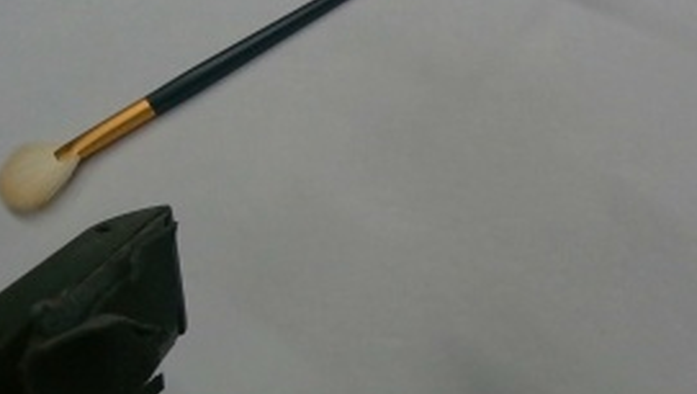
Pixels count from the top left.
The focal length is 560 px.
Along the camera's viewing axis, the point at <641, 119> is 7.3 in out.
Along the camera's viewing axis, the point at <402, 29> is 8.6 in out.
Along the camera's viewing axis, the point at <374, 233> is 7.0 in out.
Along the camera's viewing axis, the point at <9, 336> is 2.4 in out.
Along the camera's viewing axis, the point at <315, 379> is 6.2 in out.
